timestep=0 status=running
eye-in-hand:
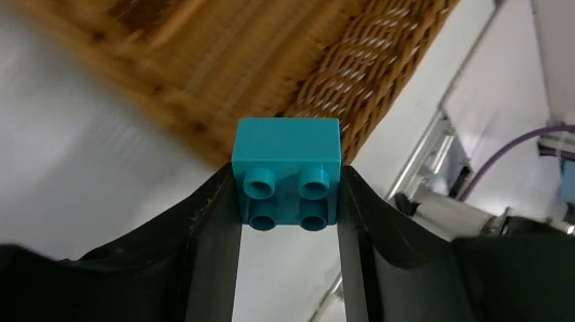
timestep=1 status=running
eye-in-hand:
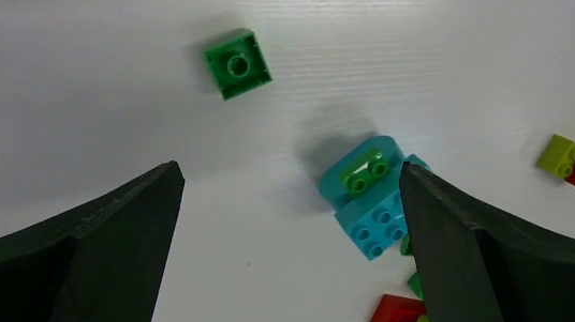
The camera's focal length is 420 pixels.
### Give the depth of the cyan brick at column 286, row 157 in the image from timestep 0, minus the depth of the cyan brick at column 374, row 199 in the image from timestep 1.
-5.1 inches

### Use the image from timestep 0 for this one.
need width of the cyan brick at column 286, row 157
1.3 inches

